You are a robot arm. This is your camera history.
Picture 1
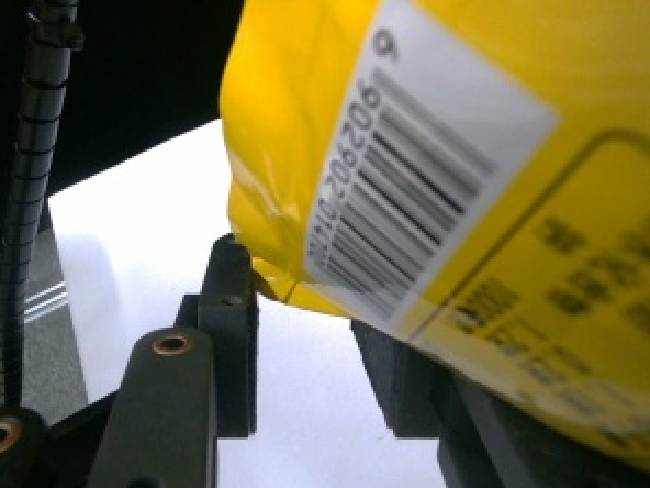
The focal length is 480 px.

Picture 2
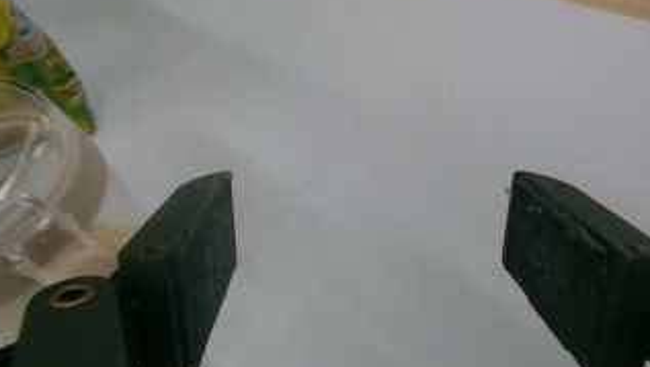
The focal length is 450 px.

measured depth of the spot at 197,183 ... 94 millimeters
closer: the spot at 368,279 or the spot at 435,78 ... the spot at 368,279
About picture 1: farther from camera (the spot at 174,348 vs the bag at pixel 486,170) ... the spot at 174,348
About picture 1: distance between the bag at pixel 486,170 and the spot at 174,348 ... 50 millimeters
